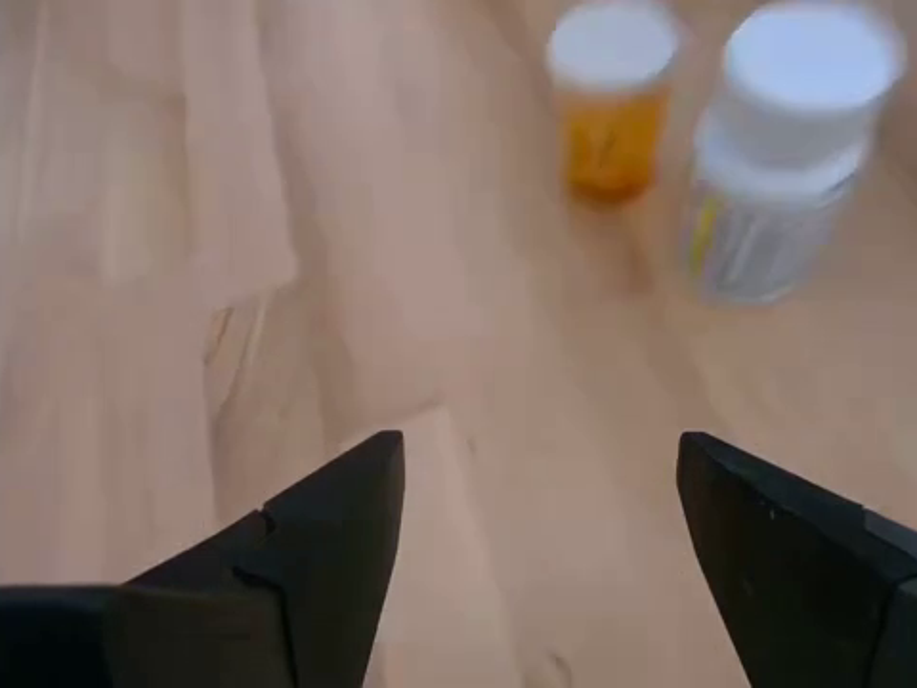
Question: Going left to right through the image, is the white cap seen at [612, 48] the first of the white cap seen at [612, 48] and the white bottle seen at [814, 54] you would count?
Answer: yes

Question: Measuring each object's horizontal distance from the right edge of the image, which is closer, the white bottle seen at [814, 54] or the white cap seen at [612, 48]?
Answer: the white bottle

